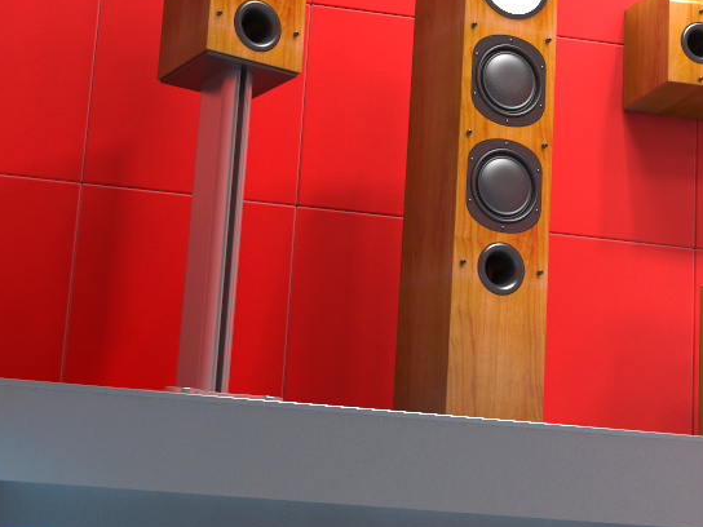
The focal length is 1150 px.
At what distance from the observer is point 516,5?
7.52 feet

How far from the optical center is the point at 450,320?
2131mm

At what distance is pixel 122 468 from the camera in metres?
1.74

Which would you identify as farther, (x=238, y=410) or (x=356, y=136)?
(x=356, y=136)

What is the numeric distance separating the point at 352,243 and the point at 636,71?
0.82 meters

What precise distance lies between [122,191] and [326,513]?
0.97 m

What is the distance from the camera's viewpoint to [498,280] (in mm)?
2244

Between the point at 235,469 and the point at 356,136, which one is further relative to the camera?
the point at 356,136

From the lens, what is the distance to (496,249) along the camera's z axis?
2.19 meters

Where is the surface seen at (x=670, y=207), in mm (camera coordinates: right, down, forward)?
(783, -138, 2901)

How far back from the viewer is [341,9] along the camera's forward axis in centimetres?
279

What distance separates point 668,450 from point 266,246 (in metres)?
1.07

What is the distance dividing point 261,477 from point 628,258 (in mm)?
1386

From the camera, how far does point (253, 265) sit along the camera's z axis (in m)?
2.64

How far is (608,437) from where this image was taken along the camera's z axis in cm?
193

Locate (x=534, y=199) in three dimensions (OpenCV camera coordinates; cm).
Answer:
(35, -12, 223)

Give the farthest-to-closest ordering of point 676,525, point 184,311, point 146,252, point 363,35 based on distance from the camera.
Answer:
point 363,35, point 146,252, point 184,311, point 676,525

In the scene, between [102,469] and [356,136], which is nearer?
[102,469]

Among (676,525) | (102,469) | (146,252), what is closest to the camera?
(102,469)

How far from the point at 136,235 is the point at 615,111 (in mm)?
1228

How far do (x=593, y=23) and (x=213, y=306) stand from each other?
4.53ft

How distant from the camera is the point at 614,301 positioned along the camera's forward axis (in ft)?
9.28

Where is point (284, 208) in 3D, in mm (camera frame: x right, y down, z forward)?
(-156, -128, 2678)
